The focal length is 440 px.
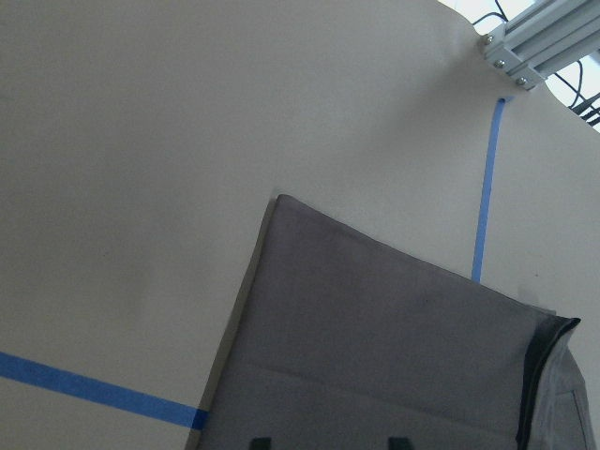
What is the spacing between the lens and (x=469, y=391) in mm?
325

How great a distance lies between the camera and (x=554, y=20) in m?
0.371

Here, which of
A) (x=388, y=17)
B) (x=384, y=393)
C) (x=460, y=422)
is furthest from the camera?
(x=388, y=17)

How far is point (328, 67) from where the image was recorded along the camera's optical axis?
33.6cm

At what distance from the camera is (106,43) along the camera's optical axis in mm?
260

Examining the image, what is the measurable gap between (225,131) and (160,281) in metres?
0.105

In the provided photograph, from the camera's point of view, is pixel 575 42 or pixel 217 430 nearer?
pixel 217 430

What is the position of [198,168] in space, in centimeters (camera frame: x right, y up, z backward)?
(-6.3, 3.7, -26.9)

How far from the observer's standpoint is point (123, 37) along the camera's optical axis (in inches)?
10.45

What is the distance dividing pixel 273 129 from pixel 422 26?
0.658ft

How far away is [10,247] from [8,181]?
1.34 inches

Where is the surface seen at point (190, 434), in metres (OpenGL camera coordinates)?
(-0.058, -0.110, -0.232)

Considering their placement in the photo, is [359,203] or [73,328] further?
[359,203]

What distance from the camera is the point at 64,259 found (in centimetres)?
22.4

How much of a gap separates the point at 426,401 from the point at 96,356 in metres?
0.217

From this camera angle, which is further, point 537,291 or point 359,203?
point 537,291

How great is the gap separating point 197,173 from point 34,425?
0.504ft

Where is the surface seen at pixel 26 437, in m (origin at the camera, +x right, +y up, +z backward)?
(-0.126, -0.097, -0.200)

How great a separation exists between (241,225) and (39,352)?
125 millimetres

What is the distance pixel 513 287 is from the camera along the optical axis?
37.5 centimetres

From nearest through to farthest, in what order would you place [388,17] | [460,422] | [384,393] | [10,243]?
[10,243] → [384,393] → [460,422] → [388,17]

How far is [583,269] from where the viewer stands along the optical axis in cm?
42.9

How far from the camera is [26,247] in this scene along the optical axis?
0.217 metres
